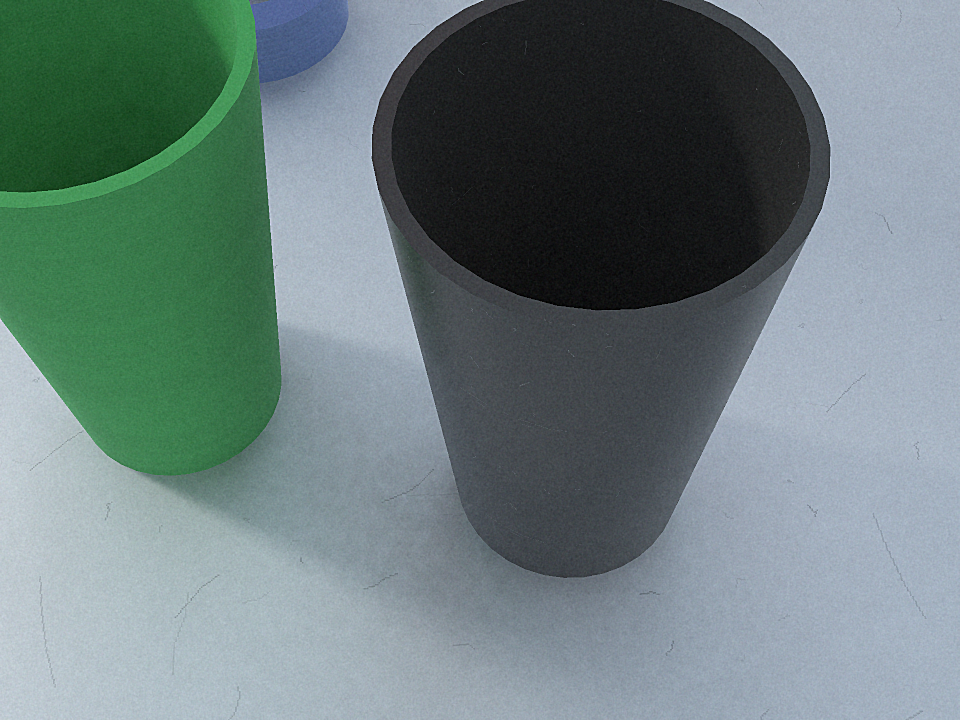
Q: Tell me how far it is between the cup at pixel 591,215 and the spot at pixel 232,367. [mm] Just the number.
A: 78
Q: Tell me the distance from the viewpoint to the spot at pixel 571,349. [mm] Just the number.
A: 197
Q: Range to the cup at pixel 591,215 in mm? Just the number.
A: 268
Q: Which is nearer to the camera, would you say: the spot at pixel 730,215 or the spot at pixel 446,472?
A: spot at pixel 730,215
